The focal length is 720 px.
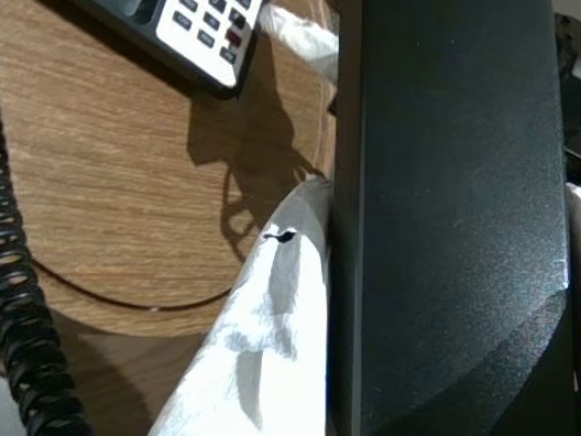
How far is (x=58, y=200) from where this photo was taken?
17.58 inches

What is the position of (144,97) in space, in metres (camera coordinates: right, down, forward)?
(-0.094, -0.080, 0.496)

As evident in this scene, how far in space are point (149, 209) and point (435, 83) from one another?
0.412 m

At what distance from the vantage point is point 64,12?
0.441 metres

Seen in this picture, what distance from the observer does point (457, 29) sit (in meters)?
0.115

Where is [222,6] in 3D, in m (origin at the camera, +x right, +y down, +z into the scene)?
(-0.042, -0.141, 0.492)

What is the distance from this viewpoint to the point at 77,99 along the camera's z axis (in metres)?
0.455

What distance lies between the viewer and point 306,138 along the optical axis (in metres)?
0.633

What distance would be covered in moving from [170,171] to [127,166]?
3.9 centimetres

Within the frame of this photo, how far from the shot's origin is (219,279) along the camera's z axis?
55.4 cm

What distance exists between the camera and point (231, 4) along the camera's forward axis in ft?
1.630

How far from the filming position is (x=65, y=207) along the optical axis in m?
0.449

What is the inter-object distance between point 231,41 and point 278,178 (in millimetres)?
144

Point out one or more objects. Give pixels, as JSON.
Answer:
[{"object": "phone handset", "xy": [442, 167]}]

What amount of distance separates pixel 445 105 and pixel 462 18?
0.67 inches
